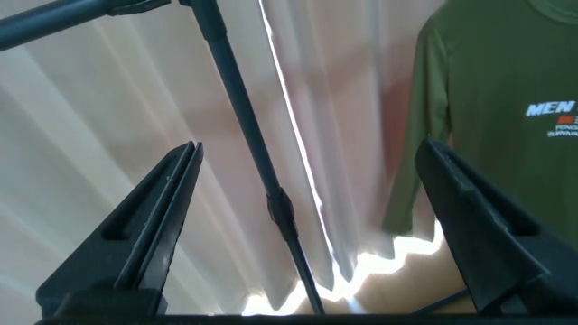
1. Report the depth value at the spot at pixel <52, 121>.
60.0 cm
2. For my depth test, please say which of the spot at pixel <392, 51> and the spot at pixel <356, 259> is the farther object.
the spot at pixel <356, 259>
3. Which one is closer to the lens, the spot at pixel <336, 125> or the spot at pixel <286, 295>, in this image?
the spot at pixel <336, 125>
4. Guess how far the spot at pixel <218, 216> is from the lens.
82.1 cm
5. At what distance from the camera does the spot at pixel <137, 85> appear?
58.3 cm
